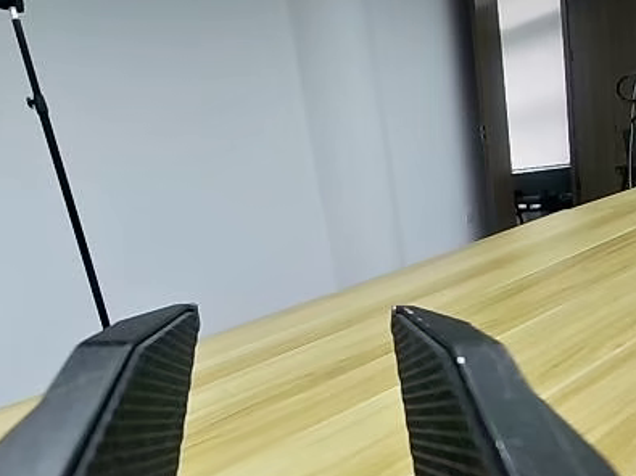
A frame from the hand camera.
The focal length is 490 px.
Query: Okay, the surface at (x=284, y=438) versus the surface at (x=503, y=396): which one's closer to the camera?
[A] the surface at (x=284, y=438) [B] the surface at (x=503, y=396)
Result: [B]
Query: The surface at (x=282, y=422) closer than 250 millimetres to the lens?
[A] No [B] Yes
Result: [A]
Query: Relative to the surface at (x=156, y=454), how far back does the surface at (x=189, y=325) sit?
[A] 49 millimetres [B] 22 millimetres [C] 33 millimetres
Result: [B]
Query: Quick one: depth of the surface at (x=224, y=438)?
[A] 510 millimetres [B] 267 millimetres
Result: [A]
Query: Quick one: depth of the surface at (x=171, y=418)?
[A] 28 millimetres [B] 47 millimetres [C] 79 millimetres
Result: [C]
Query: Estimate the real-world distance between the surface at (x=156, y=454) and the surface at (x=171, y=418).
Result: 8 millimetres
